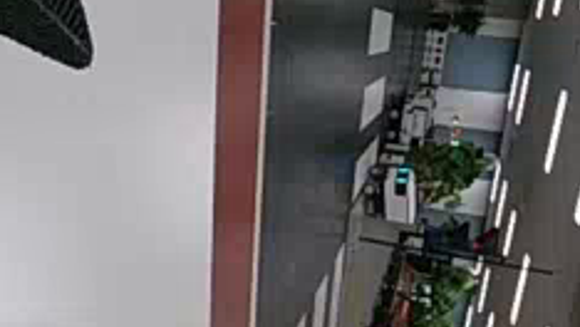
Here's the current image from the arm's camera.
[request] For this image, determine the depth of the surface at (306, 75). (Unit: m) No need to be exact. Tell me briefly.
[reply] It's about 4.2 metres away.
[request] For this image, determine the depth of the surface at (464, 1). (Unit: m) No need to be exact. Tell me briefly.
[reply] It's about 14.1 metres away.
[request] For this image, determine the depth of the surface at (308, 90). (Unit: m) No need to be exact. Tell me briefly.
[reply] It's about 4.3 metres away.
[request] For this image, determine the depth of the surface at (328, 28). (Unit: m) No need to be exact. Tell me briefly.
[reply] It's about 4.7 metres away.
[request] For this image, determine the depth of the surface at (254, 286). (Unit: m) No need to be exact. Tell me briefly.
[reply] It's about 3.6 metres away.
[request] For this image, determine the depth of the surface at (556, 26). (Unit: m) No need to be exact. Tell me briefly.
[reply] It's about 9.7 metres away.
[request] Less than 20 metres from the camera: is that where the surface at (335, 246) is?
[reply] yes
